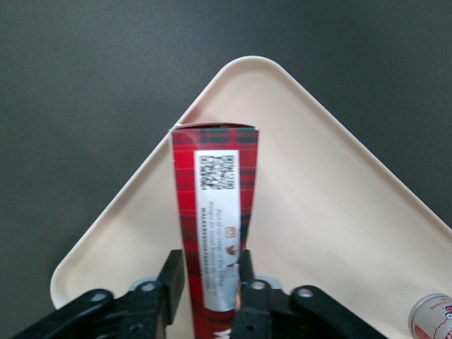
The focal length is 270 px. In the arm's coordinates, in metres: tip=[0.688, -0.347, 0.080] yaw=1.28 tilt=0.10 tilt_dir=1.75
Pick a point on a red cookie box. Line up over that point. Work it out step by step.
Red cookie box: pixel (212, 219)
Spot straight below the gripper: (207, 260)
Offset right in the image: about 0.002 m
Offset up in the image: about 0.037 m
Image right, in the arm's axes = (cos(yaw), sin(yaw)) = (cos(1.28), sin(1.28)) = (0.287, 0.958)
Image up, in the arm's axes = (-sin(yaw), cos(yaw)) = (-0.958, 0.287)
Move = offset right * image right + offset up * image up = 0.002 * (0.287, 0.958) + 0.037 * (-0.958, 0.287) = (-0.035, 0.013) m
New position = tip + move = (0.688, -0.347) + (-0.035, 0.013) = (0.653, -0.334) m
Distance to move = sqrt((-0.035)^2 + 0.013^2) = 0.037 m
Lined up before the move (within 0.02 m)? 0.037 >= 0.02, so no
